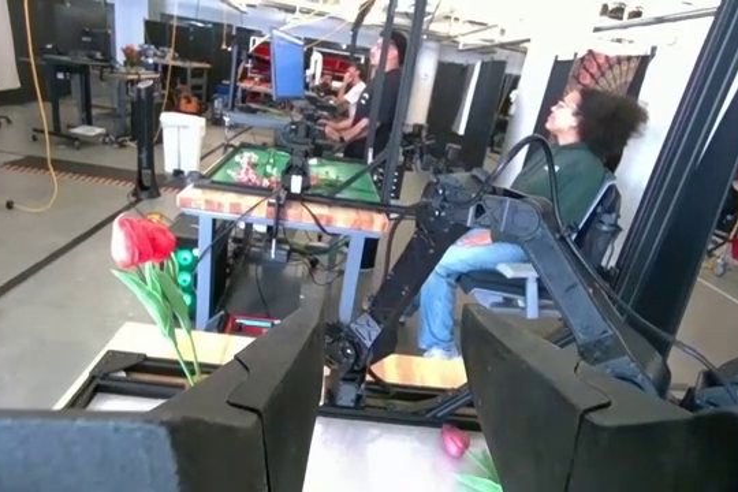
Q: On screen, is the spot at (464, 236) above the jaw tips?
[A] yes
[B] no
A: [A] yes
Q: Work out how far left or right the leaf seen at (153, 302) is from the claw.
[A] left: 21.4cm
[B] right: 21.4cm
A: [A] left: 21.4cm
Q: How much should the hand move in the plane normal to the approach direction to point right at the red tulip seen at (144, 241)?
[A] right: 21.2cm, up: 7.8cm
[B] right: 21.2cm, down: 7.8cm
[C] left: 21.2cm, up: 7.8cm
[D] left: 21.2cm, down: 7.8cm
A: [D] left: 21.2cm, down: 7.8cm
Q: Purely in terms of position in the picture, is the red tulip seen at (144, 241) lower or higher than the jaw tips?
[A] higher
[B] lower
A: [A] higher
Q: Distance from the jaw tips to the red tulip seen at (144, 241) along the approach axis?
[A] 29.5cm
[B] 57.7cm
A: [A] 29.5cm
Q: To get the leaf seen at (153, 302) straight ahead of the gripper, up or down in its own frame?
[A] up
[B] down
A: [B] down
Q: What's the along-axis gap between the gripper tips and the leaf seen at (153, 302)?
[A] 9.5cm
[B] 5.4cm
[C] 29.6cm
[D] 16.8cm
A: [C] 29.6cm
